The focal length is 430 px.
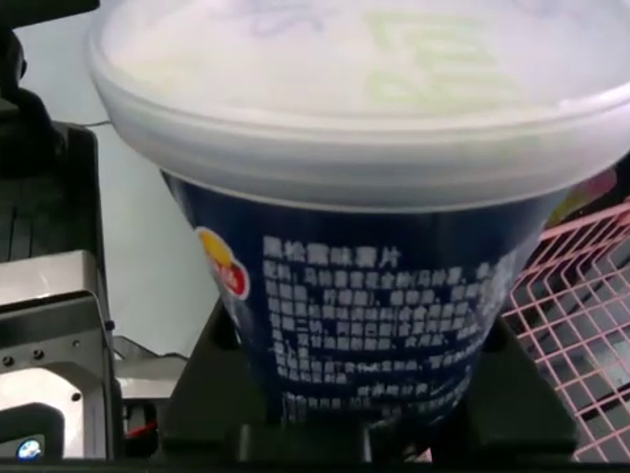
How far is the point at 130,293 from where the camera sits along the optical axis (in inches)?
43.14

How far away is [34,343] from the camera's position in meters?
0.40

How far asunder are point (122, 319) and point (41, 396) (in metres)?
0.75

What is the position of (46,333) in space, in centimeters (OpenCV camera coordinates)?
(-25.4, 9.1, 39.6)

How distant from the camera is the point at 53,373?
0.38 metres

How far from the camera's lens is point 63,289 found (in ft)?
1.30

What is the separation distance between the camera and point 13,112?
421 mm

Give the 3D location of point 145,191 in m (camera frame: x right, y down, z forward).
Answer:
(-0.517, -0.137, 1.283)

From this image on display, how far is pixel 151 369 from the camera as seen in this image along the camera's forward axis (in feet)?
2.37

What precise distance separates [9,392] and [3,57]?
0.967 feet

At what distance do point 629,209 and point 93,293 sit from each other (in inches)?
18.67

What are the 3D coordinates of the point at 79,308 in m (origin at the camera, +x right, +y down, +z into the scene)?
(-0.224, 0.068, 0.400)

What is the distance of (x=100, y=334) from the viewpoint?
0.41m

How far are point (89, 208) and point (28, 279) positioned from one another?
10.2 centimetres

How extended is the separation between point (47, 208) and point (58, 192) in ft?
0.08

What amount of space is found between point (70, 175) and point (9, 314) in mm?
172

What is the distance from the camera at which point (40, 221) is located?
43.8 cm

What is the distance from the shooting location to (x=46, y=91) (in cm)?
153.0
